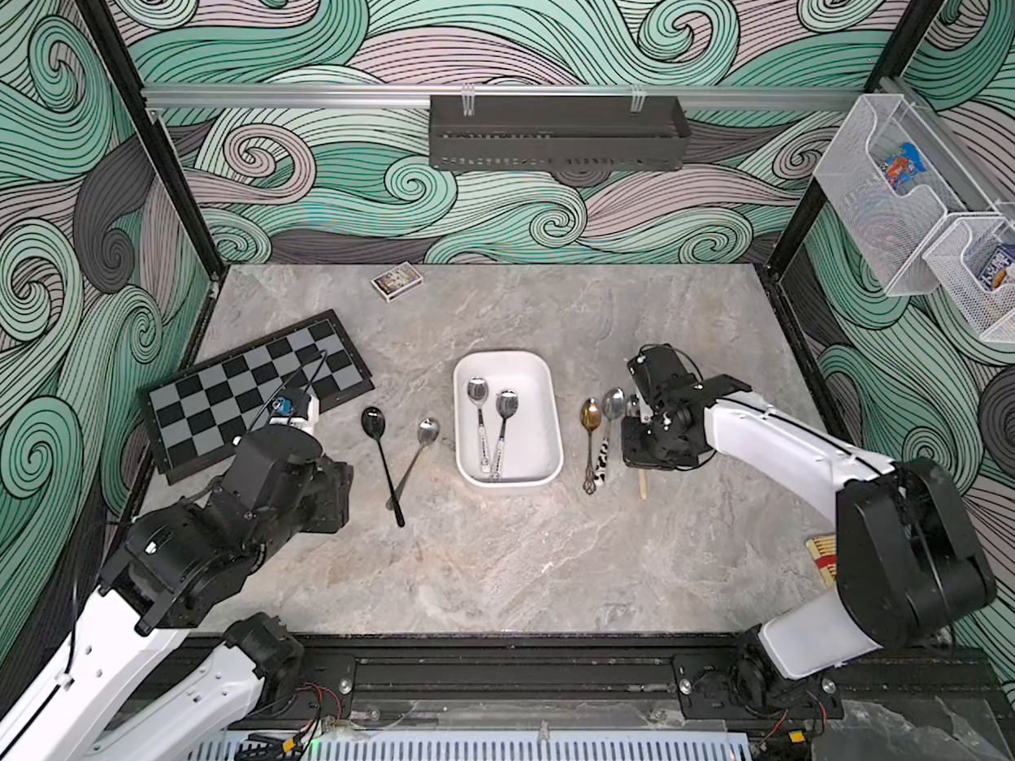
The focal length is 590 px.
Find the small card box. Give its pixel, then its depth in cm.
(394, 282), 119.1 cm
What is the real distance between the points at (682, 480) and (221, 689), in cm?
68.7
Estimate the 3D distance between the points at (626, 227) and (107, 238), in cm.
93.5
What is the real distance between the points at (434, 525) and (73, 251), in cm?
65.5
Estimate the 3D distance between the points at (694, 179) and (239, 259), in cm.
94.3
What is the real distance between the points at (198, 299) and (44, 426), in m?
0.474
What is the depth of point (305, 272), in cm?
124.2
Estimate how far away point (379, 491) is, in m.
0.925
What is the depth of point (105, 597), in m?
0.433
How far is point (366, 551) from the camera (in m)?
0.866
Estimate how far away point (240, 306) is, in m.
1.173
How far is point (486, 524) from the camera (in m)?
0.893
